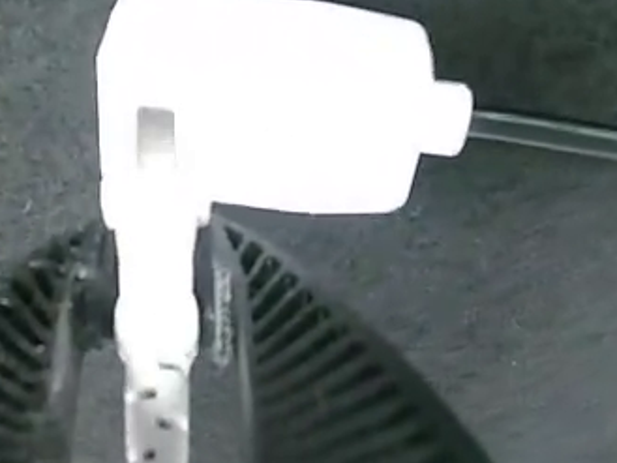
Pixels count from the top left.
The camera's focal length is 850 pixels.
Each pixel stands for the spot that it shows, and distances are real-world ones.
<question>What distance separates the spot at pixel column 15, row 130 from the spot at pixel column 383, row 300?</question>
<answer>7.5 centimetres</answer>
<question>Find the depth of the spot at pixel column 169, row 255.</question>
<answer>12.3 centimetres</answer>
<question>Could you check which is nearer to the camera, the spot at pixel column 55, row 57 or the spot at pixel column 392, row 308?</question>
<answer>the spot at pixel column 55, row 57</answer>
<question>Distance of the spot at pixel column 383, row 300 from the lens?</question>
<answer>16.6 centimetres</answer>
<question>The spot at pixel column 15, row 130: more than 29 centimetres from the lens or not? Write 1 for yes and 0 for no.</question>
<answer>0</answer>
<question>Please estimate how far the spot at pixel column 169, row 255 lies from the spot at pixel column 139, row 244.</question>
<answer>0.5 centimetres</answer>
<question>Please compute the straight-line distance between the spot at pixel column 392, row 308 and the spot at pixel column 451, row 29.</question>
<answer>6.1 centimetres</answer>
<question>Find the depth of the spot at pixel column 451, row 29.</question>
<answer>12.6 centimetres</answer>
